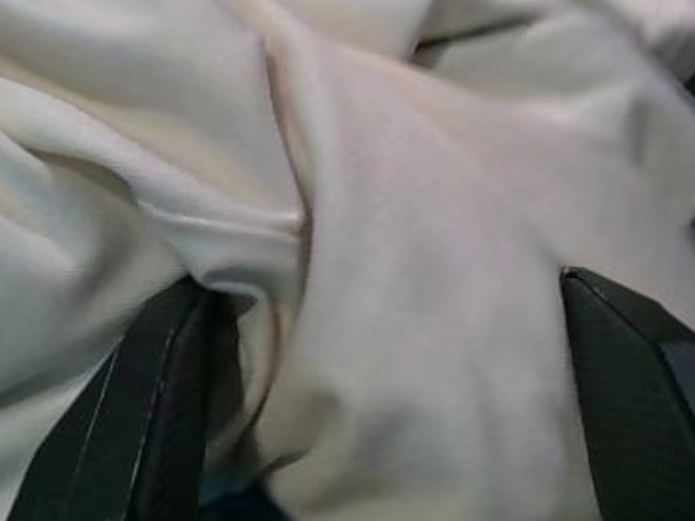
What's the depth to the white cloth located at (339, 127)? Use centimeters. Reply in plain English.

9.9 cm.

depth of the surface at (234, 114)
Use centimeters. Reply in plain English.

Roughly 9.7 cm from the viewpoint.

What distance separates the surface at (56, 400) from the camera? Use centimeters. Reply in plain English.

The depth is 9.8 cm.

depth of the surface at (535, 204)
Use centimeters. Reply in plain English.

11.8 cm.

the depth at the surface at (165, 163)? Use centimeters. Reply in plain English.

Its depth is about 9.3 cm.

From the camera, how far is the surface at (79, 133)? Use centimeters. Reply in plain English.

Estimated at 9.1 cm.

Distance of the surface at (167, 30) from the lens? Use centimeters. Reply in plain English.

Looks like 9.9 cm.

